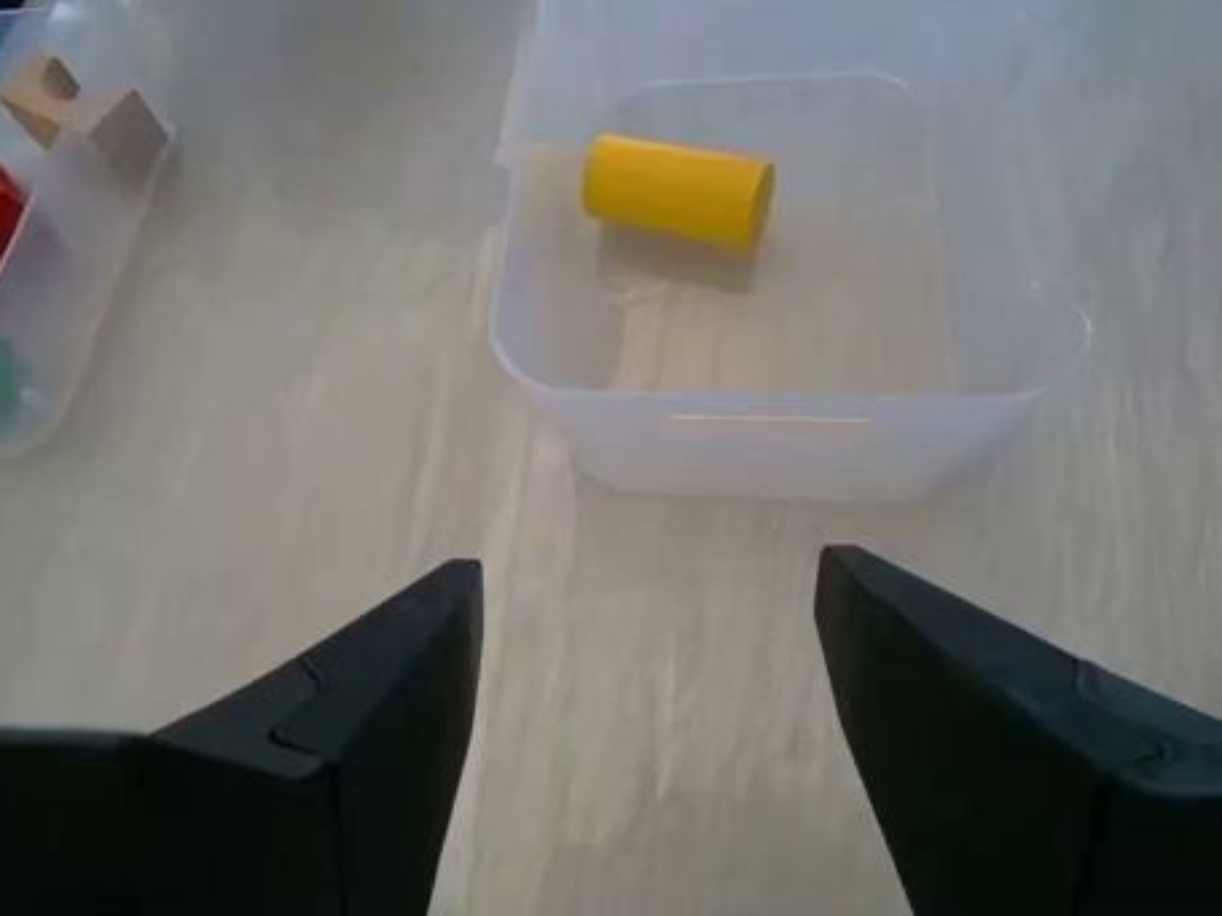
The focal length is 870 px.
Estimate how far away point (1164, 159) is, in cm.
29.5
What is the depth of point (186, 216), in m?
0.365
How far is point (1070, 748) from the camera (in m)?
0.060
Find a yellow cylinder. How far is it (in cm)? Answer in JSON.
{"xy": [688, 192], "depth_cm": 29.0}
